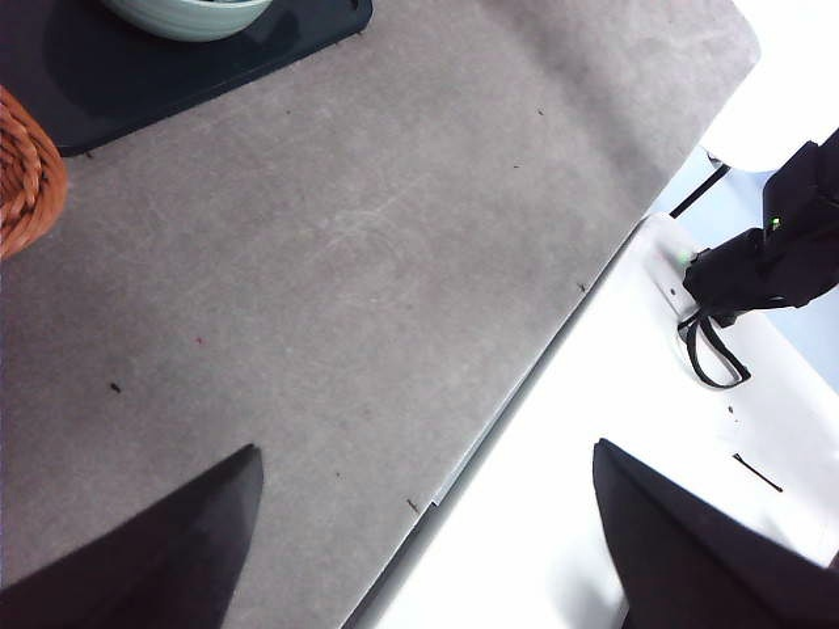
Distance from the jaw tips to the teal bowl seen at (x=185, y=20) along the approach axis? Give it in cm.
23.2 cm.

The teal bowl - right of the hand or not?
No.

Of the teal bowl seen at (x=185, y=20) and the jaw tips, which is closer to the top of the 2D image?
The teal bowl seen at (x=185, y=20).

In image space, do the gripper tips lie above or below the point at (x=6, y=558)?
Above.

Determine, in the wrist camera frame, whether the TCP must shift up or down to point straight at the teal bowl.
Up.

